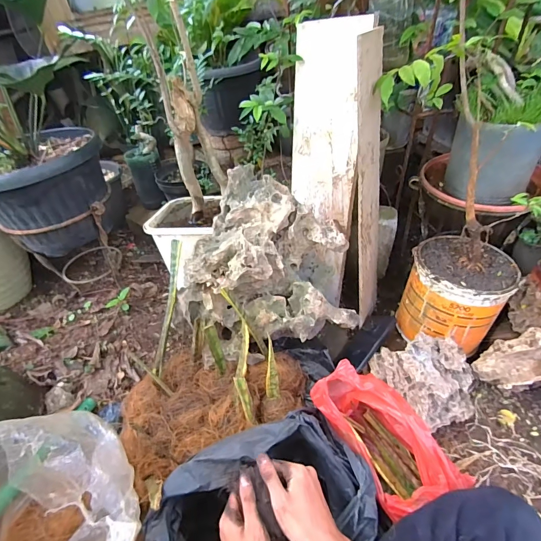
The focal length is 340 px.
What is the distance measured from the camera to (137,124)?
3.492ft

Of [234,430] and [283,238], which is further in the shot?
[283,238]

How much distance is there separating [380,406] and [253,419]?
221 millimetres

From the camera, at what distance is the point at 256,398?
619mm

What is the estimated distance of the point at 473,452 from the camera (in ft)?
1.943

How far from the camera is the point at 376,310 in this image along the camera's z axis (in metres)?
0.861

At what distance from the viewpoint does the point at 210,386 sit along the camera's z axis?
25.92 inches

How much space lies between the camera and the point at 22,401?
645 millimetres

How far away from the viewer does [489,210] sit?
0.639m

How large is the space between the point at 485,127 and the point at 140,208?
3.476 feet

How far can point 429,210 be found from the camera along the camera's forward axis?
1.013 metres

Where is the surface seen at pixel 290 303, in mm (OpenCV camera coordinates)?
(39, 66, 672)

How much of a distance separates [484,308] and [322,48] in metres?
0.565

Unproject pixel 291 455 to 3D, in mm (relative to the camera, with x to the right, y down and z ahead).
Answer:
(35, 317, 579)

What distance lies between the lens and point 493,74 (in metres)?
0.598

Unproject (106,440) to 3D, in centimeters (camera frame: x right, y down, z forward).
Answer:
(-24.3, 25.3, 50.1)

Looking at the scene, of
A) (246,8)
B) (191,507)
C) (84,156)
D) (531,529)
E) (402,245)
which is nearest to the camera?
(531,529)

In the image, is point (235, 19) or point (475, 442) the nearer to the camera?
point (475, 442)

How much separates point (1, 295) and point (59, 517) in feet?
2.209

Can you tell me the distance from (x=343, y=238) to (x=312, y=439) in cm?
34.6

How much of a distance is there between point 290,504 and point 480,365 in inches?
17.86

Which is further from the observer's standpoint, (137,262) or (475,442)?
(137,262)

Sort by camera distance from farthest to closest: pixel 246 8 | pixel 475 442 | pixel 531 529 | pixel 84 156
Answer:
pixel 246 8 > pixel 84 156 > pixel 475 442 > pixel 531 529
